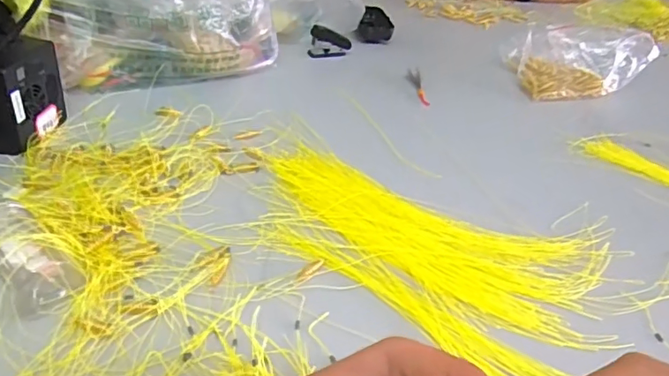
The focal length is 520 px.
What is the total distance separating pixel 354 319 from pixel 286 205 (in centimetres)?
11.6

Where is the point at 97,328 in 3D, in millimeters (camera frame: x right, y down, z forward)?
(-129, 77, 282)

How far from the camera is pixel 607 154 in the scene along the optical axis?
0.51 meters

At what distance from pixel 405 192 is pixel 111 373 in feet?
0.85

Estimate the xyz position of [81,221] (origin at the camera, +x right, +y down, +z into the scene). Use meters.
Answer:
(-0.167, 0.022, 0.343)

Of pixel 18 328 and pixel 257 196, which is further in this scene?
pixel 257 196

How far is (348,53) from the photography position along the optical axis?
678 millimetres

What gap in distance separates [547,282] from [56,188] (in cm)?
35.2

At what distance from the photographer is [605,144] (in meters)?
0.53

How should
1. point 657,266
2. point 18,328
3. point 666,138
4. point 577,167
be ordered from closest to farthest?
point 18,328 → point 657,266 → point 577,167 → point 666,138

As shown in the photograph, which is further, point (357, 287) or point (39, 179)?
point (39, 179)

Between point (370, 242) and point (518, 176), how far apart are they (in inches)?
7.09

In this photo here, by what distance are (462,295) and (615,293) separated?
0.367ft

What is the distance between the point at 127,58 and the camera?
521mm

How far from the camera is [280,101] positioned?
558 mm

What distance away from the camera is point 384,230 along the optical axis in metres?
0.38

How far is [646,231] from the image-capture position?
16.45 inches

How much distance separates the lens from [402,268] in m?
0.34

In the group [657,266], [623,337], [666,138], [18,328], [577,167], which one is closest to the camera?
[18,328]

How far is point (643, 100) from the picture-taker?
0.63 meters

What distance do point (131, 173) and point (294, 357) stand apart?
207mm

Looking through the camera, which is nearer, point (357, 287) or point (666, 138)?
point (357, 287)

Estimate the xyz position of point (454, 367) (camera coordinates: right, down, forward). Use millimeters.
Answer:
(42, 63, 181)
